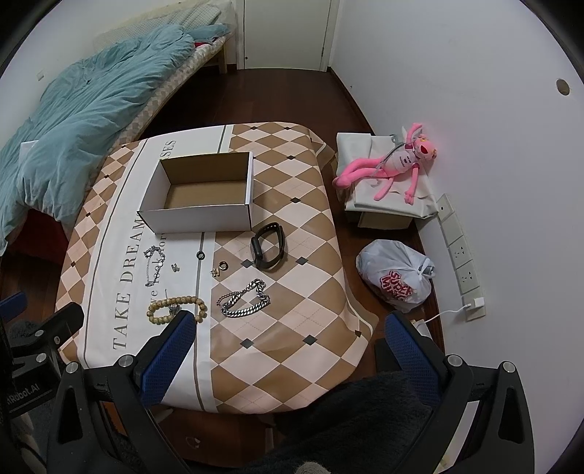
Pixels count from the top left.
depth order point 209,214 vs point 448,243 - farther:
Point 448,243.
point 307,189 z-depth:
0.403 metres.
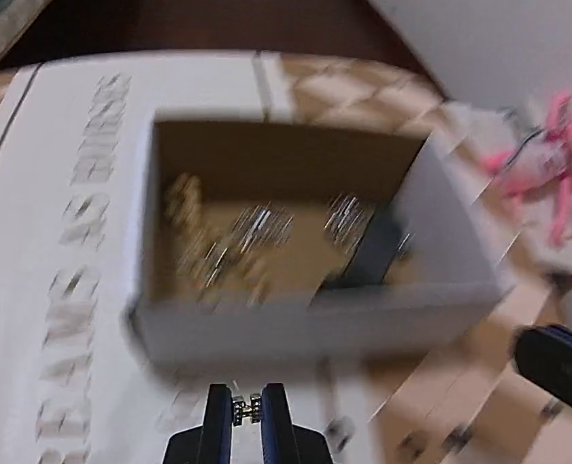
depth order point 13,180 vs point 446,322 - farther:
Point 13,180.
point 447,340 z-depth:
0.224 metres.
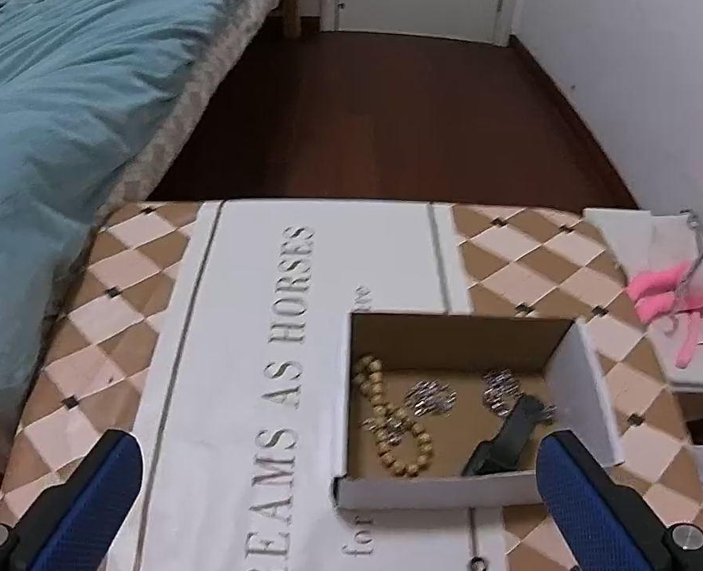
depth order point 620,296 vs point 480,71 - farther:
Point 480,71.
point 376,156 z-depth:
1.354 metres.
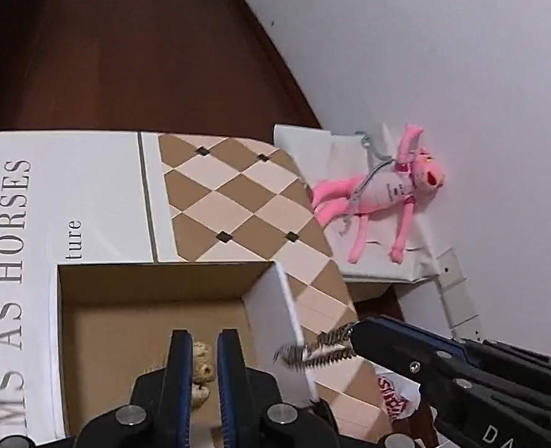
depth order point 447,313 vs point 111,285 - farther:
Point 447,313.
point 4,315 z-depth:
0.237 metres.
